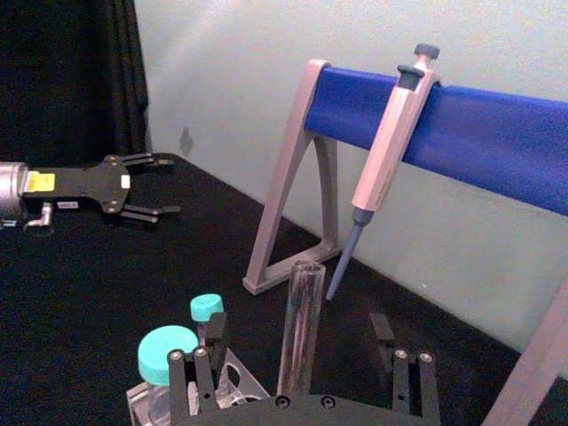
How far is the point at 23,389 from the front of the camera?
0.302 m

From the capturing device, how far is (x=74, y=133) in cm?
89.7

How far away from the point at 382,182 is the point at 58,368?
13.36 inches

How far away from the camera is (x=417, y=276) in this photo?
46.2 centimetres

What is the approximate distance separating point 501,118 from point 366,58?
23.3 centimetres

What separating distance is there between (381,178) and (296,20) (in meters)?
0.337

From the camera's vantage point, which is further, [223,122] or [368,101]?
[223,122]

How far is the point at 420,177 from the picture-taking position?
42.6cm

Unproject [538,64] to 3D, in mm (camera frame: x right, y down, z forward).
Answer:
(231, -134, 312)

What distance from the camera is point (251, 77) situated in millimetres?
610

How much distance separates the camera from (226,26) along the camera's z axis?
62.0 centimetres

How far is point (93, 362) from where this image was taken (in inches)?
13.03

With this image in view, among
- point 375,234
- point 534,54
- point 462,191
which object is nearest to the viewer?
point 534,54

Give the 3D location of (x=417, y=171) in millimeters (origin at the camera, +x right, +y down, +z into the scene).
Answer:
(166, -51, 426)

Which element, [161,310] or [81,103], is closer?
[161,310]

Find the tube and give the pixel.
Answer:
(301, 324)

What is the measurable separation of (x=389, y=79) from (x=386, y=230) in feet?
0.749

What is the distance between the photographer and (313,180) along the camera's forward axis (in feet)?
1.855
